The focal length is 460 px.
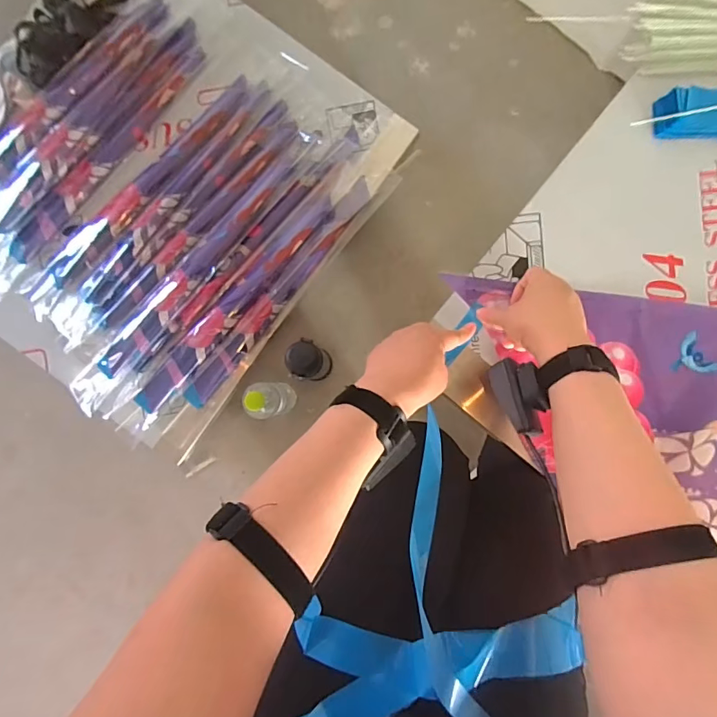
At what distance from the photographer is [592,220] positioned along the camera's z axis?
51.5 centimetres

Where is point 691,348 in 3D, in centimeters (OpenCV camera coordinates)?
(37.0, -1.0, 49.3)

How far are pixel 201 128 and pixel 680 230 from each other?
80.6 centimetres

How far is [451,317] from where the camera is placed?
51.1 cm

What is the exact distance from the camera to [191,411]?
2.836 ft

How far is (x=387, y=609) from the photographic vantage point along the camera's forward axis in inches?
16.58

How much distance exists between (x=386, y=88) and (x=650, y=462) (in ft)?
3.10

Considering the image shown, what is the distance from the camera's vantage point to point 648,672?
23.2 cm

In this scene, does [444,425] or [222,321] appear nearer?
[444,425]

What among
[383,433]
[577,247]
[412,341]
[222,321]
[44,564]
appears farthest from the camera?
[44,564]

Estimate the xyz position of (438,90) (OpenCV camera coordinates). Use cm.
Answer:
(17.2, -56.4, 99.1)

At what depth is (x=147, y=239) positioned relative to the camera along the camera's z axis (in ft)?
2.82

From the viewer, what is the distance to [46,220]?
2.923ft

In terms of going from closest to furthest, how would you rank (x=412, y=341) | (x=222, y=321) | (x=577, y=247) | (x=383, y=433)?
(x=383, y=433)
(x=412, y=341)
(x=577, y=247)
(x=222, y=321)

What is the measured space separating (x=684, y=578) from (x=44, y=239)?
1070 millimetres

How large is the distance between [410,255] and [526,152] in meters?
0.32

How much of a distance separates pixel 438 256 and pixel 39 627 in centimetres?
114.5

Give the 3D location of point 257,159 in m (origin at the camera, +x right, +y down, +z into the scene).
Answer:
(-0.184, -0.363, 0.867)

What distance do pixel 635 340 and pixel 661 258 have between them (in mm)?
96

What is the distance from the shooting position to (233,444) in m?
0.98

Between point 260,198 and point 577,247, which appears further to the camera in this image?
point 260,198

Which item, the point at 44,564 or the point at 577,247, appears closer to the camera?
the point at 577,247

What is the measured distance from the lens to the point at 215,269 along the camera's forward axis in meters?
0.84
